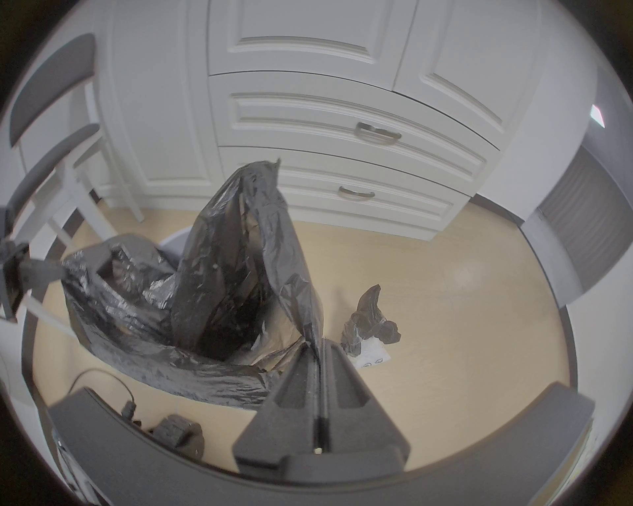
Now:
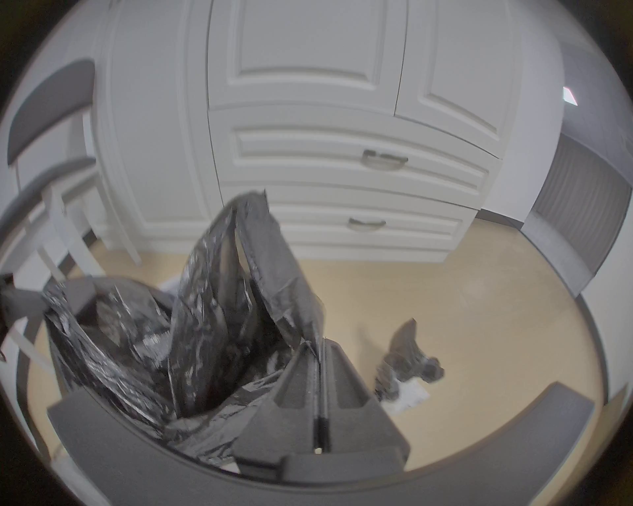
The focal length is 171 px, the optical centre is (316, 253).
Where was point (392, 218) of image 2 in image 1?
[382, 191]
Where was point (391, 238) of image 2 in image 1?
[380, 211]
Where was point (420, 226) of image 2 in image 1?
[409, 203]
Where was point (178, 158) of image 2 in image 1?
[179, 121]
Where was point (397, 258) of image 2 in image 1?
[384, 230]
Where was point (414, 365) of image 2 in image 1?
[373, 325]
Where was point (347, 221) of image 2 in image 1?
[338, 189]
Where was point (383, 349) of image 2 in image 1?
[353, 309]
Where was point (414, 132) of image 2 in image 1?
[411, 111]
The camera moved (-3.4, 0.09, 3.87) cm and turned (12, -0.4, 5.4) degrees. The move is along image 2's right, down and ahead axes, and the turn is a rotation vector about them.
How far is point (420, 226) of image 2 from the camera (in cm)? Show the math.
Same point in image 1: (409, 203)
Lens distortion: too large to triangulate
Depth by eye ≈ 48.2 cm
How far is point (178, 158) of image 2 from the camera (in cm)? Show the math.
Same point in image 1: (179, 121)
Lens distortion: too large to triangulate
Depth by eye ≈ 31.7 cm
